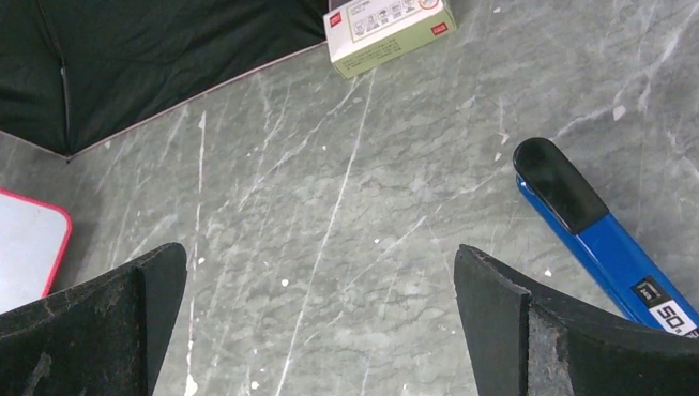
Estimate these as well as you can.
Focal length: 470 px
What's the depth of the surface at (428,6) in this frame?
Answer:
0.384 metres
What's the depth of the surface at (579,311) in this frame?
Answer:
0.089 metres
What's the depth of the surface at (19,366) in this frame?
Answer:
0.070 metres
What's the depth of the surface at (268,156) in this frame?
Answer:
0.474 metres
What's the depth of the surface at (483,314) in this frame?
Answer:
0.121 metres
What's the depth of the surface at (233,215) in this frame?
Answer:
0.475 metres
